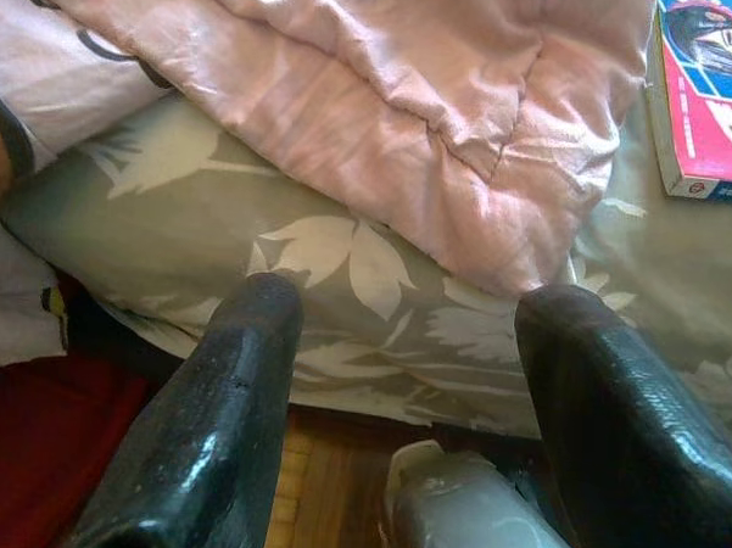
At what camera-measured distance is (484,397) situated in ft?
1.067

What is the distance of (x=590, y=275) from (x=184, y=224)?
0.200 m

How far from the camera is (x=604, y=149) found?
0.208 meters

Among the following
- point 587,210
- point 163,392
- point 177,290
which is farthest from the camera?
point 177,290

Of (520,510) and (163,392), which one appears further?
(520,510)

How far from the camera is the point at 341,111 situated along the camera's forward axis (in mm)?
220

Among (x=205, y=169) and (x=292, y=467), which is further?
(x=292, y=467)

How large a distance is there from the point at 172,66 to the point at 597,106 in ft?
0.625

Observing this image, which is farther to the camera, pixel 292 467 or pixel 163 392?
pixel 292 467

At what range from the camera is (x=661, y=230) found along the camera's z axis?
228mm

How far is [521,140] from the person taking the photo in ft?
0.679

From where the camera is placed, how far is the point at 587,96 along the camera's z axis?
0.211 metres

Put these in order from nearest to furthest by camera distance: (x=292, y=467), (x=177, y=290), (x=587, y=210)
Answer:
(x=587, y=210) → (x=177, y=290) → (x=292, y=467)

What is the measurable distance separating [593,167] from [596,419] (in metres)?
0.169

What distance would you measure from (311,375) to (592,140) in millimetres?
230

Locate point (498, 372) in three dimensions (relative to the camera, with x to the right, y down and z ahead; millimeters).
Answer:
(78, 58, 286)

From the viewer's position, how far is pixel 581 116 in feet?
0.690

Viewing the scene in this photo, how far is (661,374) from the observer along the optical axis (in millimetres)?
63

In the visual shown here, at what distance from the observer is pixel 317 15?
0.714ft

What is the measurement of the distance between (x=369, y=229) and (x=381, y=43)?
0.084m

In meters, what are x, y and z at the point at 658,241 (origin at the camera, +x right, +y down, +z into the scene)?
(0.139, -0.015, 0.228)

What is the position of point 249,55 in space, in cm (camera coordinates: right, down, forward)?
(-5.4, -10.0, 22.3)

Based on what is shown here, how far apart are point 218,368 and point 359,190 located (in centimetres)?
16.8
